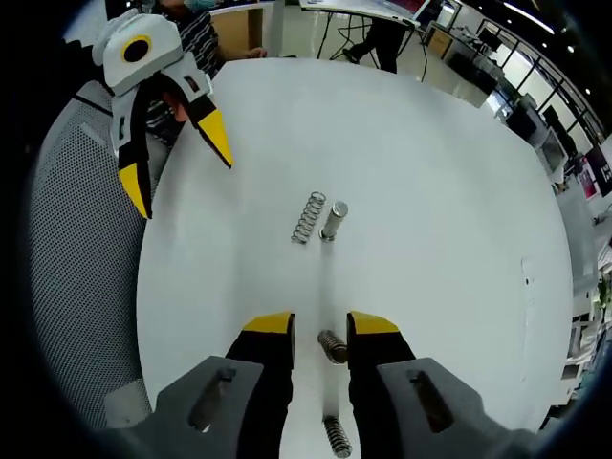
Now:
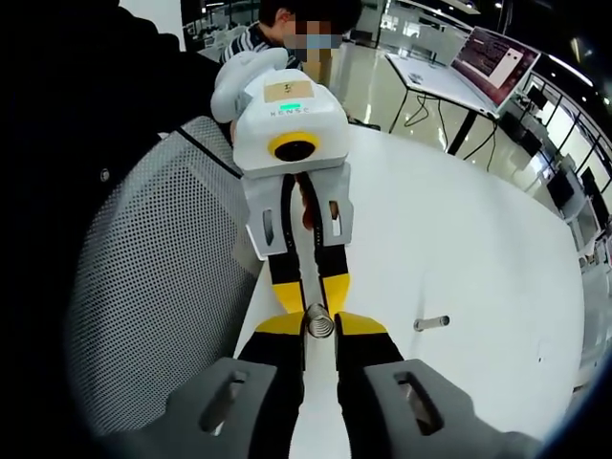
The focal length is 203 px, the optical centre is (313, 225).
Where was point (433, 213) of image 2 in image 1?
[339, 114]
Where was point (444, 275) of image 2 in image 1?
[357, 172]
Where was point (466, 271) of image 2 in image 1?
[391, 167]
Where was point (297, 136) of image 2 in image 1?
moved
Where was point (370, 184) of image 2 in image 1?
[262, 100]
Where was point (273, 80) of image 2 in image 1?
moved
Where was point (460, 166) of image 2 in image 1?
[380, 76]
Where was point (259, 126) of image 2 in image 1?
moved
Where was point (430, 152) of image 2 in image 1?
[341, 67]
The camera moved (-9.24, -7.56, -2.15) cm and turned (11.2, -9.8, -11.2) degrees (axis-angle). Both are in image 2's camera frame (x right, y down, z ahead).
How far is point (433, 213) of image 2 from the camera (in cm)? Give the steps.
Match in image 1: (339, 114)
Lens distortion: too large to triangulate
Depth by eye ≈ 30.0 cm
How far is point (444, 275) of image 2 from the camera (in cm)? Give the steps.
Match in image 1: (357, 172)
Lens distortion: too large to triangulate
Depth by eye ≈ 24.3 cm
